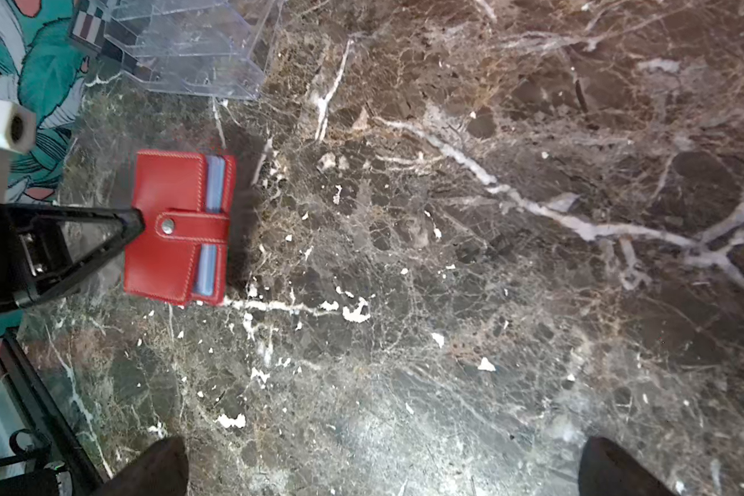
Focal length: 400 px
Is the holder near 175,227 less than 10 centimetres from the gripper's fingertips?
No
